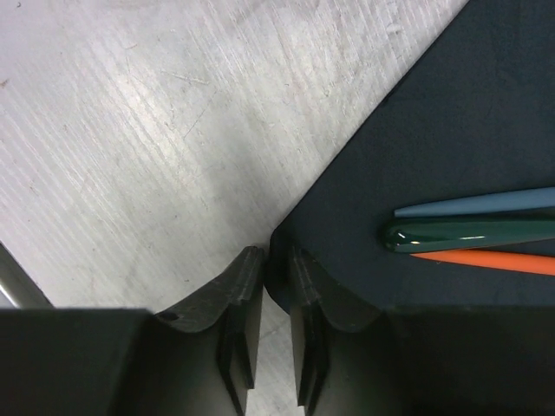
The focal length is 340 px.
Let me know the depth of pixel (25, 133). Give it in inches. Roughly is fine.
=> 5 inches
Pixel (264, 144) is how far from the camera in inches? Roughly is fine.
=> 6 inches
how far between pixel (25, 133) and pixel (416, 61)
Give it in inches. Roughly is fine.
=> 6 inches
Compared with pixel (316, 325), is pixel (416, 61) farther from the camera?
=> yes
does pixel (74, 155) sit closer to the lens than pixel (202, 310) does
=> no
